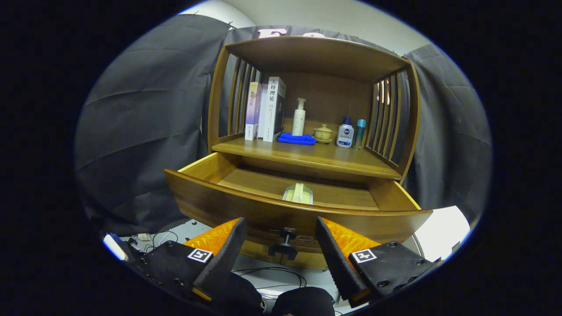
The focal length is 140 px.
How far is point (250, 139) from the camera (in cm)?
48.0
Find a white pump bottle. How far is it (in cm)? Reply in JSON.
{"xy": [299, 112], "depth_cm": 51.6}
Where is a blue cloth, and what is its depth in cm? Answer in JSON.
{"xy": [305, 139], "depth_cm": 49.8}
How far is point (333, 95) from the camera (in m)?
0.55
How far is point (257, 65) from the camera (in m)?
0.47
